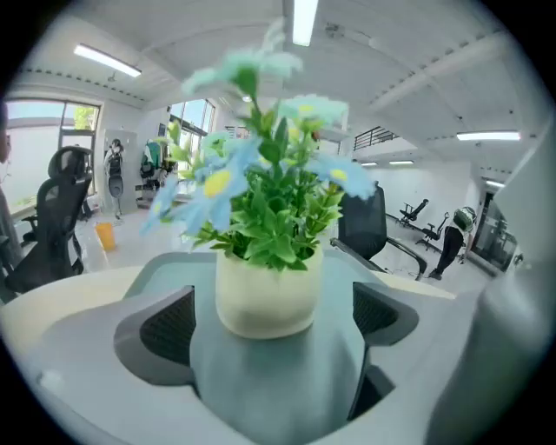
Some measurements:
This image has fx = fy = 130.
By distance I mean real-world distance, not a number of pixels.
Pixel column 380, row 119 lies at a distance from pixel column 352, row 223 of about 329.7 centimetres.
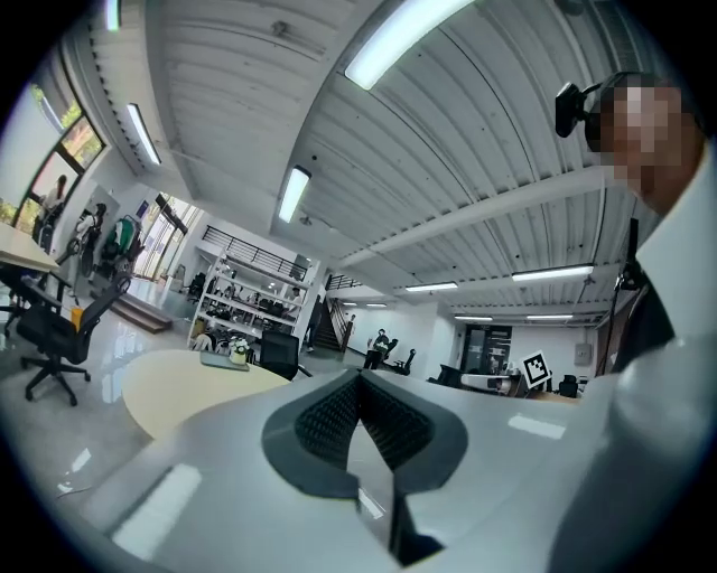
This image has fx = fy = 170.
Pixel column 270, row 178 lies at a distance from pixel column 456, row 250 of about 307.5 centimetres.
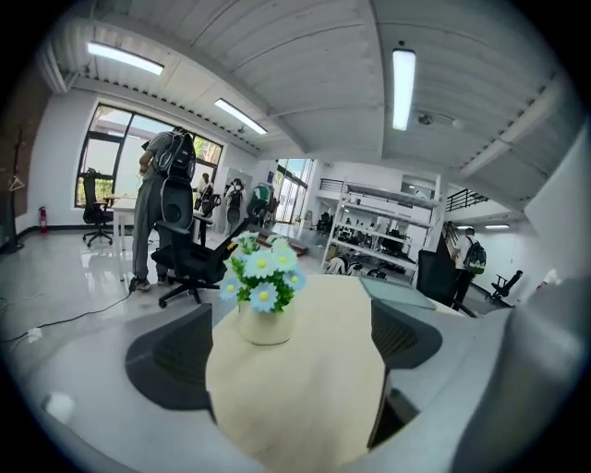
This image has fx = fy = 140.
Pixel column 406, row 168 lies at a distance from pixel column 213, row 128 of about 479.1 centimetres.
